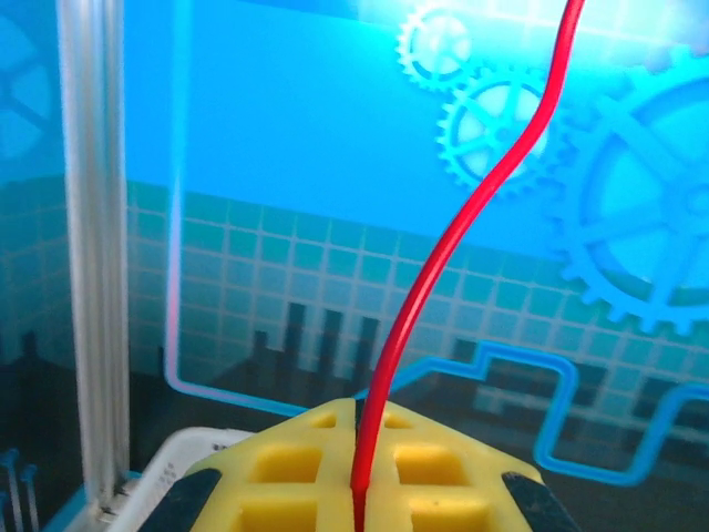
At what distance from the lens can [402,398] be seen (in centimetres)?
51.8

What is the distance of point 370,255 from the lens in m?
0.471

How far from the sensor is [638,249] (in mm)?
437

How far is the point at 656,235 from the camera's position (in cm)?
43.1

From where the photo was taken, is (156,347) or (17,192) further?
(156,347)

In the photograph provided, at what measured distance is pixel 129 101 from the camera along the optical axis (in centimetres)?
44.7

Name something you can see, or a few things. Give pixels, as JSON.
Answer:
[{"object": "red cable", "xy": [443, 255]}]

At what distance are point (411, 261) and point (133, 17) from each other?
0.372 m

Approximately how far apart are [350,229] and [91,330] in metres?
0.326

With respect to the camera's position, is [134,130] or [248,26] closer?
[248,26]

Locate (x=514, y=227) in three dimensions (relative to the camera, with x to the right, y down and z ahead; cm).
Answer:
(16.5, -3.9, 44.5)

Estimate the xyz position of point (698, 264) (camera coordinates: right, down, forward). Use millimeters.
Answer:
(351, -1, 435)

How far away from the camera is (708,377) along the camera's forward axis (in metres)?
0.469

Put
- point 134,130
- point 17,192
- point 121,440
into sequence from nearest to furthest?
point 17,192 < point 134,130 < point 121,440

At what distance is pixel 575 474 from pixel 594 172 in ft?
1.202

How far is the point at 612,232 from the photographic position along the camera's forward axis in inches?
17.12

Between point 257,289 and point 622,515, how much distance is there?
533mm

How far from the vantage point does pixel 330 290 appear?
1.603 feet
